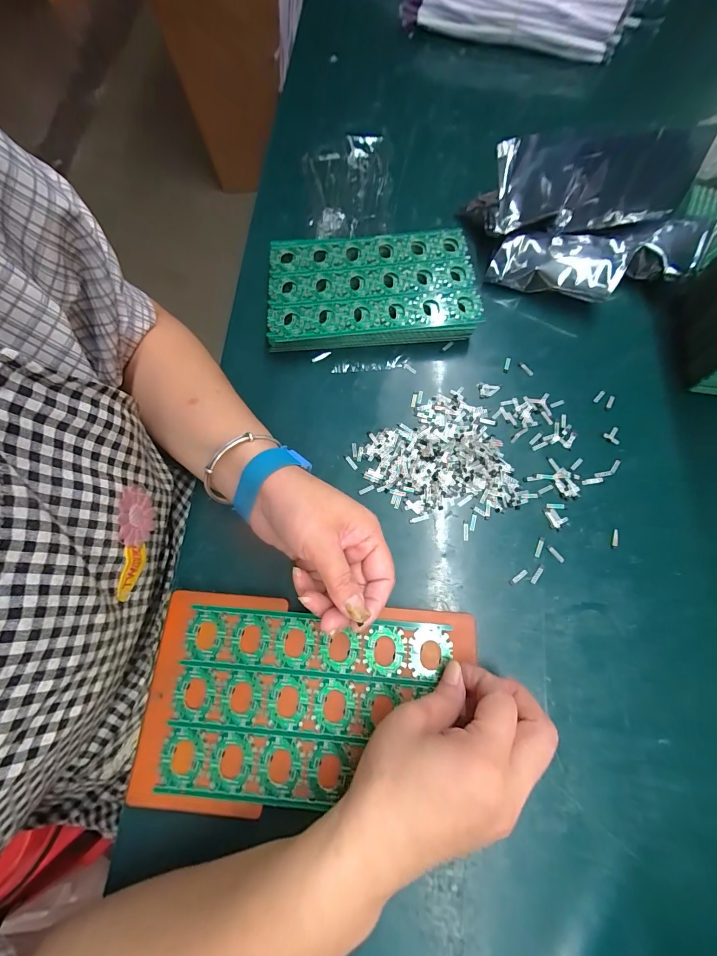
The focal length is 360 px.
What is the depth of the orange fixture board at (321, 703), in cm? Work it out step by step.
Endpoints: (163, 639), (475, 663)
Physical span: about 22.6 cm
Span in the image = sqrt((475 - 163)^2 + (663 - 639)^2) = 313 px
Distance = focal length * physical span / span in the image = 360 * 22.6 / 313 = 26.0 cm
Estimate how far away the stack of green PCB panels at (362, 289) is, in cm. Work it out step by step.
Endpoints: (266, 304), (478, 288)
Physical span: about 22.1 cm
Span in the image = sqrt((478 - 266)^2 + (304 - 288)^2) = 213 px
Distance = focal length * physical span / span in the image = 360 * 22.1 / 213 = 37.4 cm
